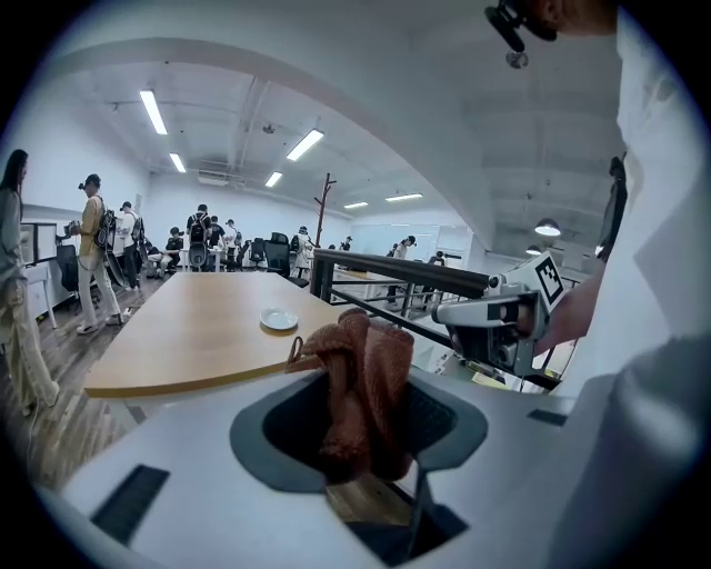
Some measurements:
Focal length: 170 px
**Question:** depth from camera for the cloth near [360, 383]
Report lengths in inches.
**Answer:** Approximately 3.6 inches

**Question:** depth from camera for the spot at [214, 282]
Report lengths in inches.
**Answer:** Approximately 29.2 inches

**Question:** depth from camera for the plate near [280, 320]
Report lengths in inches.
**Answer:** Approximately 20.5 inches

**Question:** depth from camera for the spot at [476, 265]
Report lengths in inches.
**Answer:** Approximately 164.9 inches

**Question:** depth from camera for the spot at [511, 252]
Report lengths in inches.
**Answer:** Approximately 156.3 inches

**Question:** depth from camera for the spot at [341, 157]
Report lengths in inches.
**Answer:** Approximately 125.0 inches

